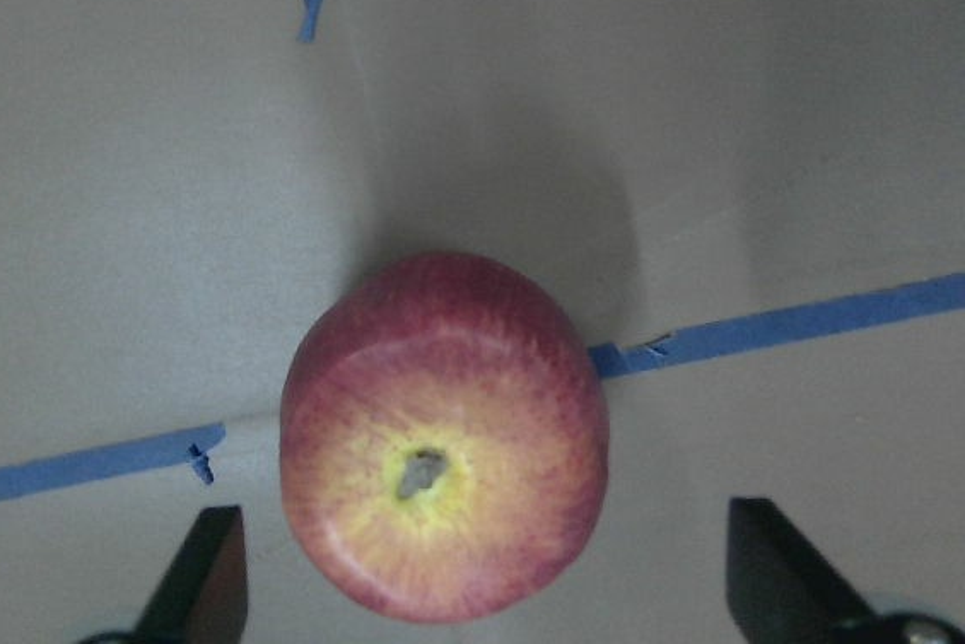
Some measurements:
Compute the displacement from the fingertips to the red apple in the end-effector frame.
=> 7 millimetres to the left, 19 millimetres up, 7 millimetres back.
